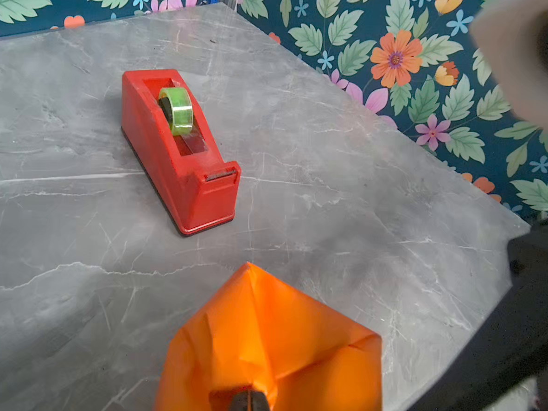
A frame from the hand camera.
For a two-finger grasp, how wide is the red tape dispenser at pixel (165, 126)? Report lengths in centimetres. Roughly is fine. approximately 8 cm
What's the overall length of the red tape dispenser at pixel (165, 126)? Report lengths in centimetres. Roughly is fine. approximately 16 cm
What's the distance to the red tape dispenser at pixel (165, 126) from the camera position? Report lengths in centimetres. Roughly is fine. approximately 28 cm
